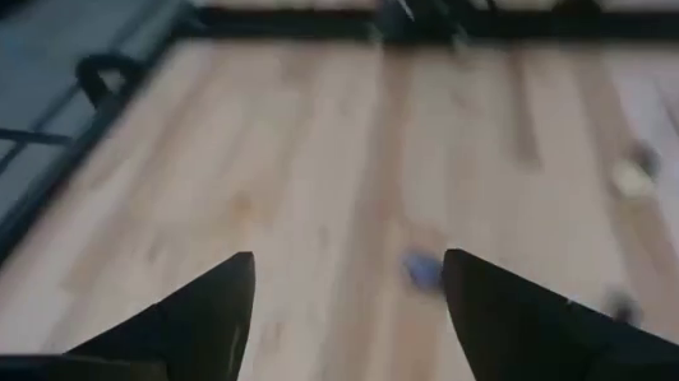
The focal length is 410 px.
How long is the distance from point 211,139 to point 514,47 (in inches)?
15.90

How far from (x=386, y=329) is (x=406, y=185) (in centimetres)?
14.7

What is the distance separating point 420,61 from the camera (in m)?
0.54

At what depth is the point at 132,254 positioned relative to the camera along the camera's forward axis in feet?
1.25

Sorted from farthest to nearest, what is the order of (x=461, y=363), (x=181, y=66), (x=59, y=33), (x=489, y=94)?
(x=59, y=33)
(x=181, y=66)
(x=489, y=94)
(x=461, y=363)

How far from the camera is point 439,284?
0.33 metres

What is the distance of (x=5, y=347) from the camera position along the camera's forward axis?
328mm

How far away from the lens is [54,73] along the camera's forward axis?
7.609ft

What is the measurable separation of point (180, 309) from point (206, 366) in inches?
0.42

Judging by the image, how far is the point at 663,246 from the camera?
34.3cm

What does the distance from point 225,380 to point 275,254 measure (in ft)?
0.95

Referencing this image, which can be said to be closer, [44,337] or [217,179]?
[44,337]

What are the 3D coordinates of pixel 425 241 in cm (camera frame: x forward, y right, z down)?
(36.4, 7.4, 4.4)

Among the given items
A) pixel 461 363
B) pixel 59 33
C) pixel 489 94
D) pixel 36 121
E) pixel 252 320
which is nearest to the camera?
pixel 461 363

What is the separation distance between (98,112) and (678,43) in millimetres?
723

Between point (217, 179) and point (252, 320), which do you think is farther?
point (217, 179)

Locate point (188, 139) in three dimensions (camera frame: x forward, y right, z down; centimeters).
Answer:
(48.2, -18.0, -6.1)

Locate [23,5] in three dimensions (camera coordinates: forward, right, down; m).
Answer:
(2.991, -2.414, -1.416)

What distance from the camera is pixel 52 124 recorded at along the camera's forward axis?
6.564 feet

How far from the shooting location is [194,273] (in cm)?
36.2

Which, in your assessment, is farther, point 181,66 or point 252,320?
point 181,66

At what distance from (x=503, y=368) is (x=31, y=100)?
275.8 cm

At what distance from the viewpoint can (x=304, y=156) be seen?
1.462 ft
